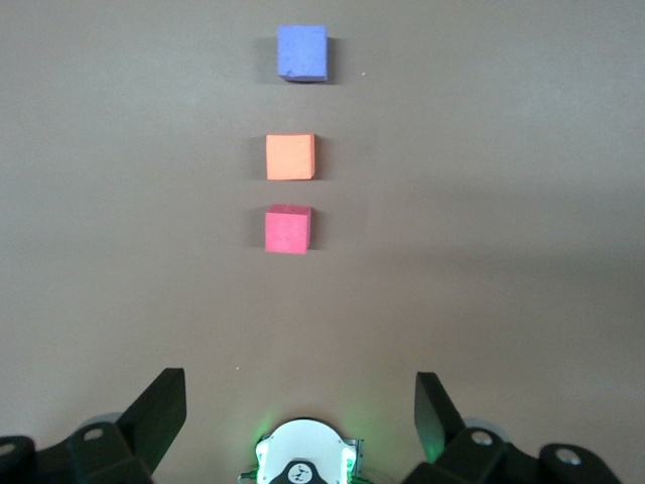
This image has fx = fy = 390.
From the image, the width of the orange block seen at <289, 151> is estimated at 6.4 cm.
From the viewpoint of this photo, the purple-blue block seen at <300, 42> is 49.2 cm away.
